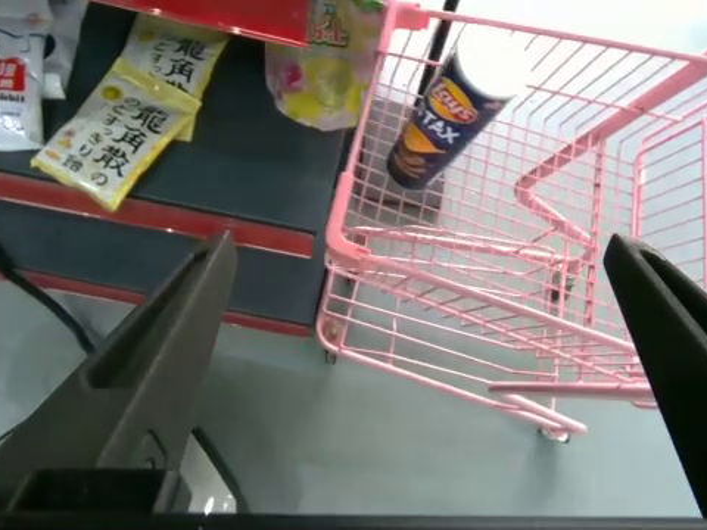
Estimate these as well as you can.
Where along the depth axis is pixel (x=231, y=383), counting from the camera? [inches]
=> Around 42.3 inches
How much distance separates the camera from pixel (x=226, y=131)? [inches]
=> Around 27.2 inches
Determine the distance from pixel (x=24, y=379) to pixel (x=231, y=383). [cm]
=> Around 42.6 centimeters
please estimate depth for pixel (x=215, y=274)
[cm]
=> Around 10.7 centimeters
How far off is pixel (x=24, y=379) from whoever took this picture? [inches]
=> Around 41.4 inches
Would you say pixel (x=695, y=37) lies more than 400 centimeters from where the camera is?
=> No
